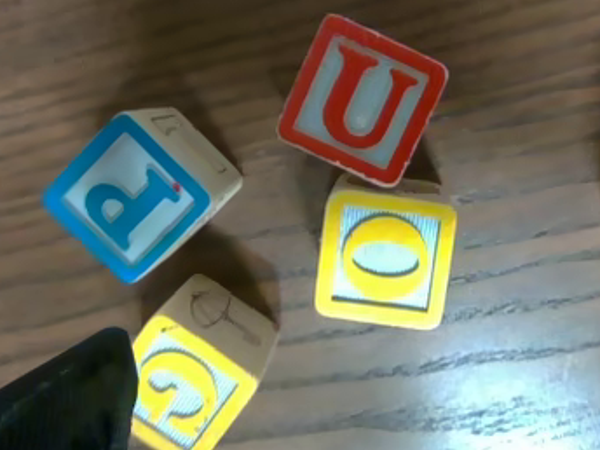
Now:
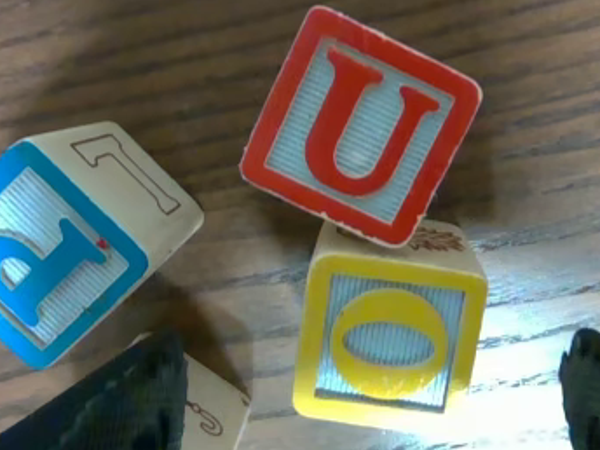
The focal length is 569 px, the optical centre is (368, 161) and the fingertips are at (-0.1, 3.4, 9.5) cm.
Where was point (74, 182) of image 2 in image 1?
[156, 142]
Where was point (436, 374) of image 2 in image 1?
[422, 282]
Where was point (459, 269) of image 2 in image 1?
[436, 203]
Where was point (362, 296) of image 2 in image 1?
[366, 223]
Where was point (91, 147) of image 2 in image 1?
[163, 122]
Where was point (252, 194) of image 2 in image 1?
[279, 161]
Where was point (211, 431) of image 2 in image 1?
[252, 343]
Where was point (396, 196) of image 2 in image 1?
[389, 148]
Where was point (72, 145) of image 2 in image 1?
[152, 119]
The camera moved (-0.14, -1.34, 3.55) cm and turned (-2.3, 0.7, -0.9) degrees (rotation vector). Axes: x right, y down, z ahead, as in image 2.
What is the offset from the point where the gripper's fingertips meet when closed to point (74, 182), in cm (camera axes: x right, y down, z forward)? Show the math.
In image 1: (156, 142)
Lens distortion: small
With the camera's turn undone = (156, 142) rotated by (2.3, -0.7, 0.9) degrees = (148, 116)
Shift in x = 148 − 74 = 74 px
Pixels from centre = 148 − 368 = -220 px
Depth = (focal length × move right − pixels from centre × move ahead) ÷ shift = (569 × (-0.14) − (-220) × 3.55) ÷ 74 = (-79.66 − (-781)) ÷ 74 = 701.34 ÷ 74 = 9.5 cm
Right of the camera = (x − centre x) × depth ÷ focal length = (74 − 368) × 9.5 ÷ 569 = -4.9 cm
Down from the camera = (y − centre y) × depth ÷ focal length = (182 − 161) × 9.5 ÷ 569 = 0.4 cm
From the fingertips = (right, down, depth) − fingertips = (-4.9, 0.4, 9.5) − (-0.1, 3.4, 9.5) = (-4.8, -3.0, 0.0) cm
Between the fingers? no
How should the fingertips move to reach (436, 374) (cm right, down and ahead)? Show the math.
In image 1: (422, 282)
Lens distortion: small
With the camera's turn undone = (422, 282) rotated by (2.3, -0.7, 0.9) degrees = (413, 259)
Shift in y = 259 − 374 = -115 px
Pixels from centre = 259 − 161 = 98 px
Depth = (focal length × move down − pixels from centre × move ahead) ÷ shift = (569 × (-1.34) − 98 × 3.55) ÷ (-115) = (-762.46 − 347.9) ÷ (-115) = -1110.36 ÷ (-115) = 9.7 cm
Right of the camera = (x − centre x) × depth ÷ focal length = (436 − 368) × 9.7 ÷ 569 = 1.2 cm
Down from the camera = (y − centre y) × depth ÷ focal length = (374 − 161) × 9.7 ÷ 569 = 3.6 cm
From the fingertips = (right, down, depth) − fingertips = (1.2, 3.6, 9.7) − (-0.1, 3.4, 9.5) = (1.3, 0.2, 0.2) cm
Between the fingers? yes
